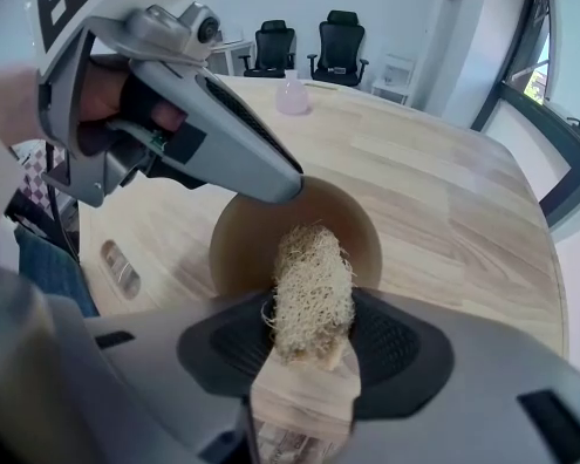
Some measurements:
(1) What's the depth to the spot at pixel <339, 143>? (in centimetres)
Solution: 28.2 centimetres
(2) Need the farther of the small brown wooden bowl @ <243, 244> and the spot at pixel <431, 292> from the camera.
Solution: the spot at pixel <431, 292>
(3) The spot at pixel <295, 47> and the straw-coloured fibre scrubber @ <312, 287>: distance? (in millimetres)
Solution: 2803 millimetres
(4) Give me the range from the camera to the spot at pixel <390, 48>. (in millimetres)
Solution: 1102 millimetres
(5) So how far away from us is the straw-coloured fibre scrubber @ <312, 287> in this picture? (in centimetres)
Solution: 10.4 centimetres
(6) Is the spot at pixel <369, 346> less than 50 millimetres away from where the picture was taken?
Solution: no
